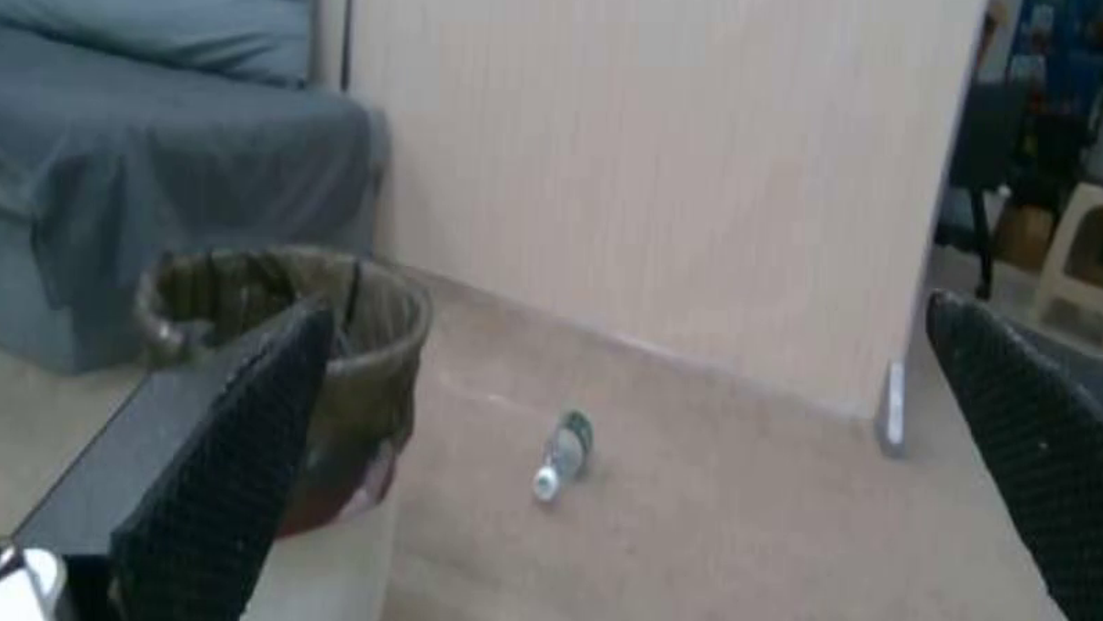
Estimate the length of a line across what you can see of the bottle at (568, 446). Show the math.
Actual size ≈ 13.8 cm
Edge pixels: (547, 503), (581, 413)
Apparent size = √((581 - 547)² + (503 - 413)²) = 96 px
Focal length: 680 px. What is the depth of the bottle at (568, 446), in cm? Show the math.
Distance = focal length · actual size / apparent size = 680 · 13.8 / 96 = 97.8 cm
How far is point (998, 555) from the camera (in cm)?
108.2
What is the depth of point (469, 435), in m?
1.090
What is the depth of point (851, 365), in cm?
147.2
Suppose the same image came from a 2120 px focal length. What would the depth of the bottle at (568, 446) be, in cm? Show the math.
Distance = focal length · actual size / apparent size = 2120 · 13.8 / 96 = 304.8 cm
